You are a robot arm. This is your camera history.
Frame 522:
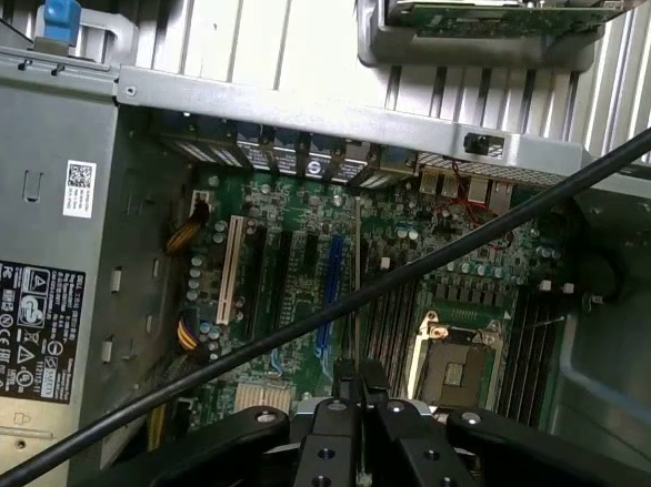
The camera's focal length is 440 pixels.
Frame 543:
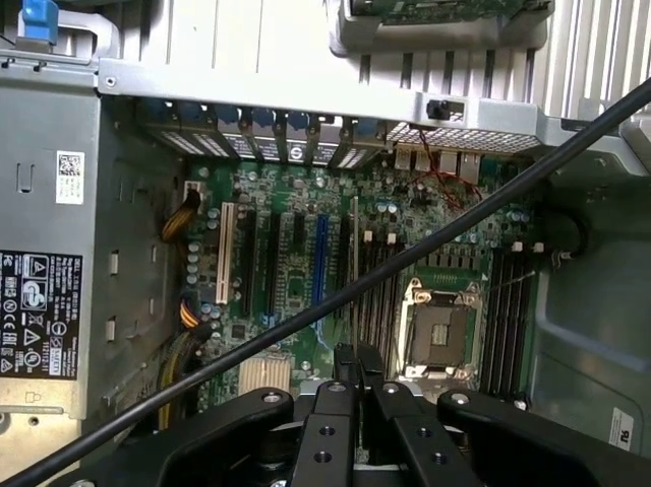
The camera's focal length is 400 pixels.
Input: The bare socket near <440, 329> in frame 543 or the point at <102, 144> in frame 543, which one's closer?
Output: The point at <102, 144> in frame 543
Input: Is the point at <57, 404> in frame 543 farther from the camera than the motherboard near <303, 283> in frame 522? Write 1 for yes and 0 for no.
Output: 0
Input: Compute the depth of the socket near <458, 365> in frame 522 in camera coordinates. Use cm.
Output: 37.0 centimeters
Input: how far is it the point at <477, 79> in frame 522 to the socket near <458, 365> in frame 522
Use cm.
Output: 24.9 centimeters
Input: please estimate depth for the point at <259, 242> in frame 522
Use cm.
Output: 35.3 centimeters
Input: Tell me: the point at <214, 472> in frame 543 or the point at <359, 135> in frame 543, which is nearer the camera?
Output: The point at <214, 472> in frame 543
